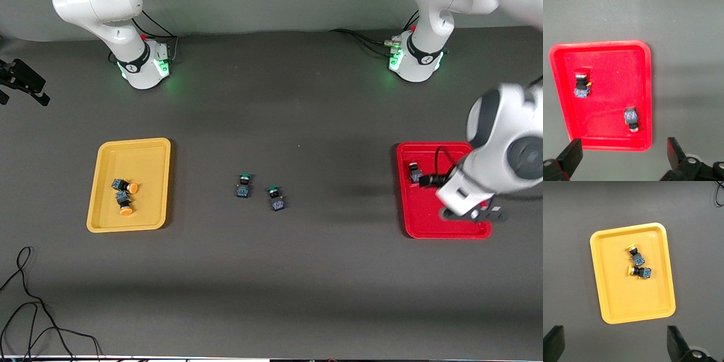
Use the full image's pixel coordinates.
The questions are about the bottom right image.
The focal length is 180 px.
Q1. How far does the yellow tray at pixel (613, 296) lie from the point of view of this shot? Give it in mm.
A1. Approx. 653mm.

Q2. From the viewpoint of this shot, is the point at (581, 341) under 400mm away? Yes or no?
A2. No.

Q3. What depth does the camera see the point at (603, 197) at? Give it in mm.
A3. Approx. 620mm.

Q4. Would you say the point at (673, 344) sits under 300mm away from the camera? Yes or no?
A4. Yes.

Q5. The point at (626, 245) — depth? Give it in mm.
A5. Approx. 635mm.

